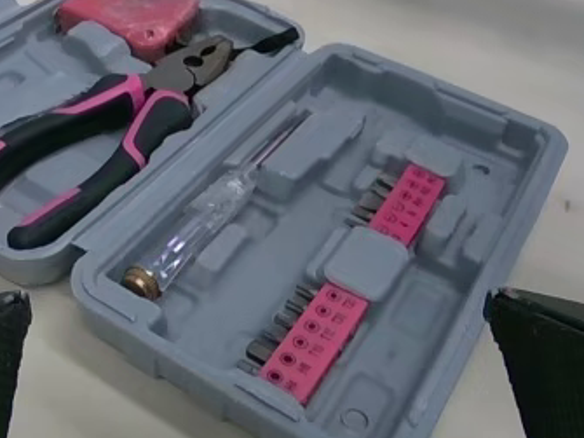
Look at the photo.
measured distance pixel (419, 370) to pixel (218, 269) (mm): 74
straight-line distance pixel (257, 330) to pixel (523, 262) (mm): 112
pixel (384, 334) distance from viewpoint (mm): 225
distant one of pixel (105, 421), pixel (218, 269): pixel (218, 269)
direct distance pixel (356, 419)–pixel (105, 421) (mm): 74
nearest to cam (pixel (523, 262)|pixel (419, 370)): pixel (419, 370)
